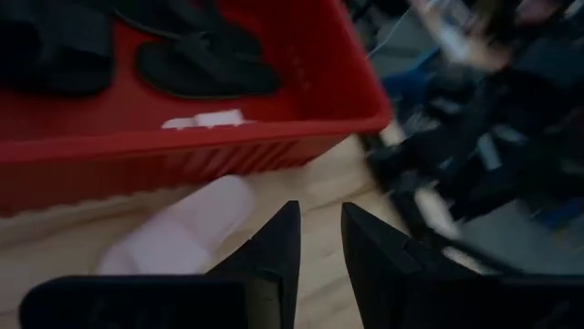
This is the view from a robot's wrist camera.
Reaching the pink slide means the fingers travel 16.5 cm to the left, 16.3 cm down and 21.6 cm forward.
